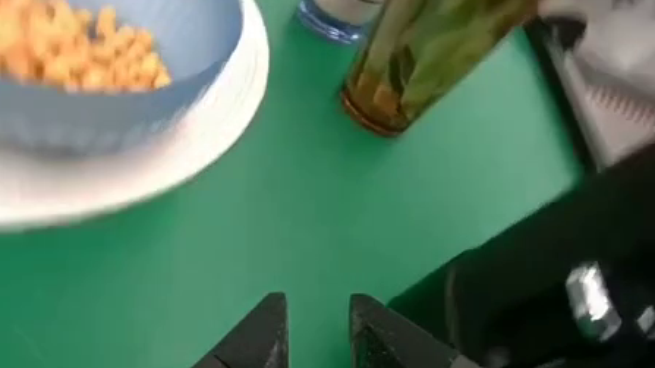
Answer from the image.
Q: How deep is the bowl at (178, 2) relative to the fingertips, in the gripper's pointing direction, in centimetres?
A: about 20.9cm
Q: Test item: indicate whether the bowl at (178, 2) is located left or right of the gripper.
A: left
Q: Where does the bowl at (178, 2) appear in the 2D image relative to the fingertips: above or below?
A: above
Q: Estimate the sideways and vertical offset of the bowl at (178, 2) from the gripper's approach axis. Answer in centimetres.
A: 6.5cm left and 8.5cm up
